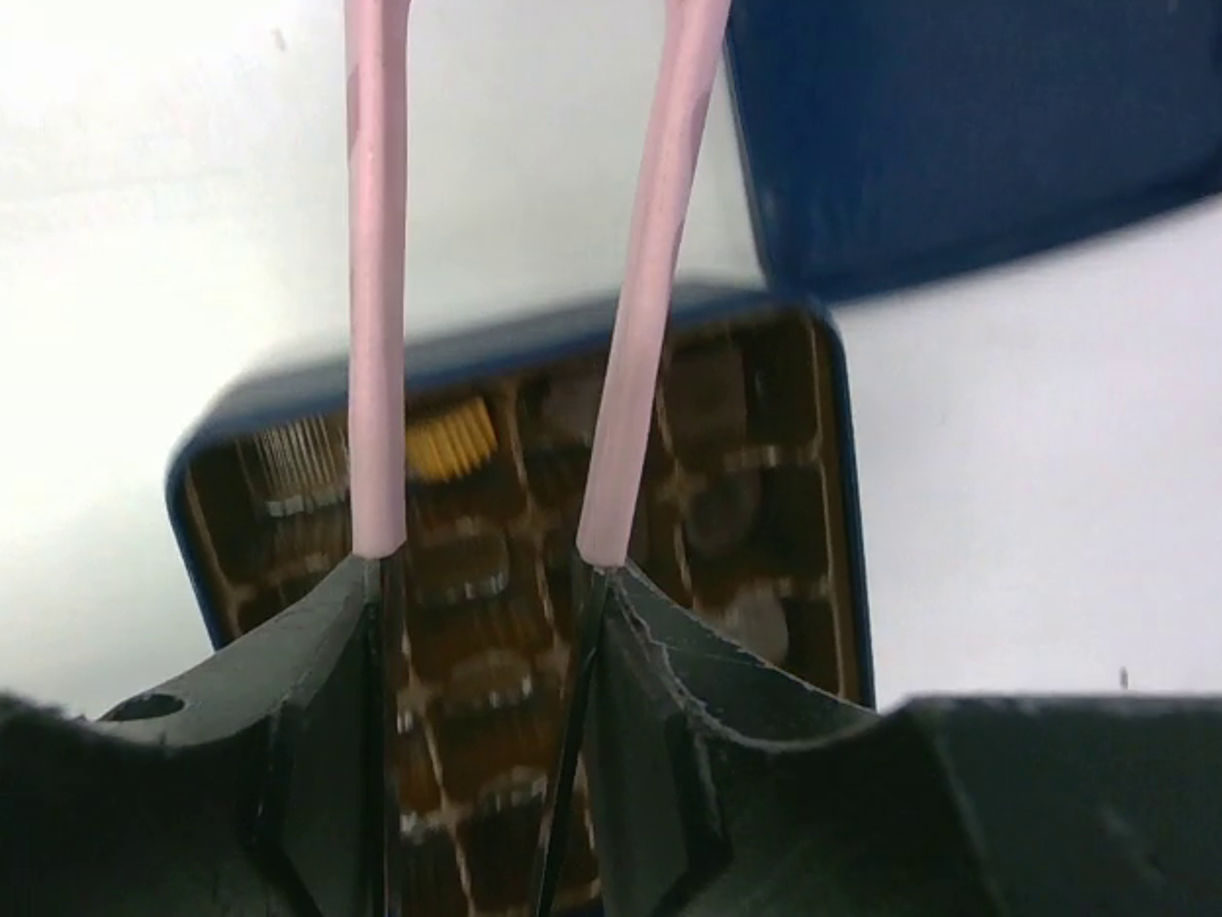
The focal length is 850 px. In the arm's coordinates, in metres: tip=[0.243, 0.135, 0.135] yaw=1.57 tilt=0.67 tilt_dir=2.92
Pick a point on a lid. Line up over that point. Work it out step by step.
Lid: pixel (991, 114)
Where the gripper would land: (439, 443)
Offset right in the picture ≈ 0.186 m
Offset up in the picture ≈ 0.093 m
Picture right, in the arm's axes = (cos(yaw), sin(yaw)) = (cos(1.57), sin(1.57)) = (0.001, 1.000)
Picture up, in the arm's axes = (-sin(yaw), cos(yaw)) = (-1.000, 0.001)
Move = offset right * picture right + offset up * picture up = 0.186 * (0.001, 1.000) + 0.093 * (-1.000, 0.001) = (-0.093, 0.186) m
New position = tip + move = (0.243, 0.135) + (-0.093, 0.186) = (0.150, 0.321) m
Length of the move = sqrt((-0.093)^2 + 0.186^2) = 0.208 m
Already lined up (within 0.02 m)? 0.208 >= 0.02, so no
